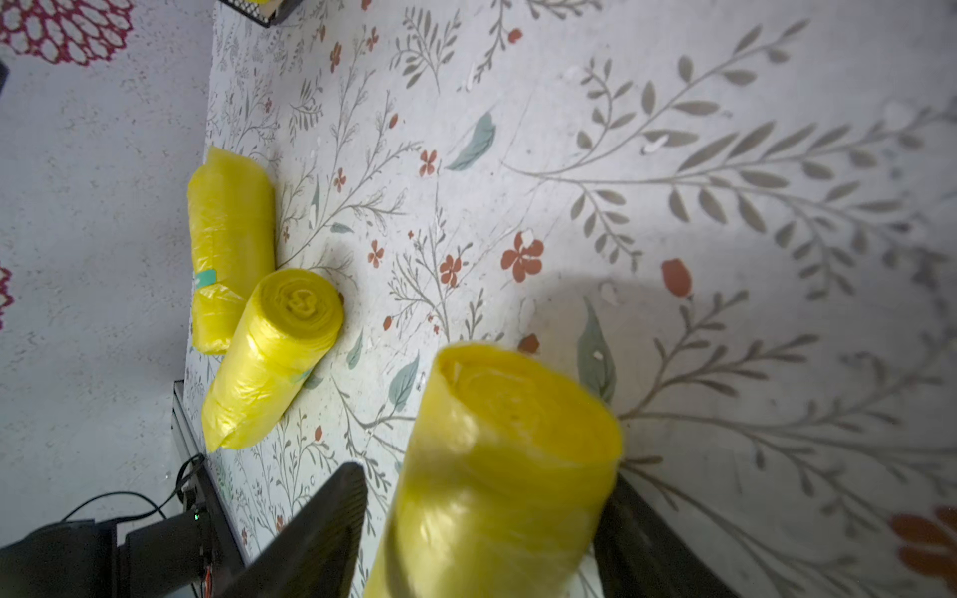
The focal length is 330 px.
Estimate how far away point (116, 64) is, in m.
0.46
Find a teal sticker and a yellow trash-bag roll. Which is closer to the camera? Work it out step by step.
Teal sticker: at (207, 277), depth ≈ 23.3 cm
Yellow trash-bag roll: at (520, 549), depth ≈ 7.9 cm
Comparison: 7.9 < 23.3
Answer: yellow trash-bag roll
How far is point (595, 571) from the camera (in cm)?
9.8
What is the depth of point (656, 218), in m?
0.09
